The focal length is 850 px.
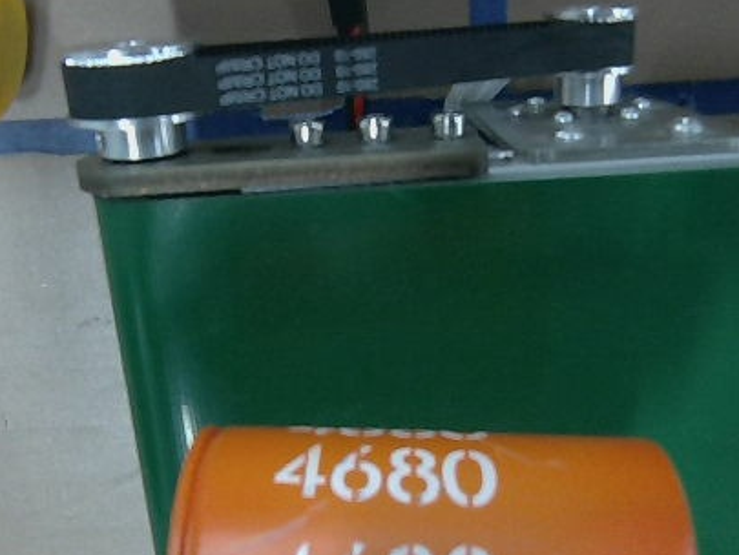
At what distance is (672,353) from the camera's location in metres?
0.19

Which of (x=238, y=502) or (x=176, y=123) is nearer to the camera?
(x=238, y=502)

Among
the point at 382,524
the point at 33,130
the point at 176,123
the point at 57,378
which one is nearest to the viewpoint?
the point at 382,524

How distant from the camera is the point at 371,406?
185 millimetres

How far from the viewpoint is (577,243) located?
0.578ft

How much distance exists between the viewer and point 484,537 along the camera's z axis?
124mm

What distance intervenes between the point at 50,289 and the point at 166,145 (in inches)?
3.94

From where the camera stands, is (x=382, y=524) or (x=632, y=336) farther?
(x=632, y=336)

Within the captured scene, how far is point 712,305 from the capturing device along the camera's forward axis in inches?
7.25

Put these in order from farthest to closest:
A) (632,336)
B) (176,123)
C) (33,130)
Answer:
1. (33,130)
2. (632,336)
3. (176,123)

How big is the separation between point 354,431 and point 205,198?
0.185ft

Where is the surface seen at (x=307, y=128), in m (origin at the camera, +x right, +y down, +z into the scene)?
(-0.013, -0.030, 0.172)

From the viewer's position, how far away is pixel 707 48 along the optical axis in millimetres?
234

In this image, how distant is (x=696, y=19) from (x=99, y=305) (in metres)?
0.18

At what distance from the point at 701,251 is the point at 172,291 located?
11.0cm

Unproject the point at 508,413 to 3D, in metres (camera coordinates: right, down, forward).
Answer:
(0.031, 0.031, 0.189)

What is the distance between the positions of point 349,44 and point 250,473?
0.289 ft

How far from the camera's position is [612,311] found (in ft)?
0.60

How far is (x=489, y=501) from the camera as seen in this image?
12.8cm

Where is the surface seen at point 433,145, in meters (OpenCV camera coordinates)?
(0.013, -0.026, 0.169)

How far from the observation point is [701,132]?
0.577ft
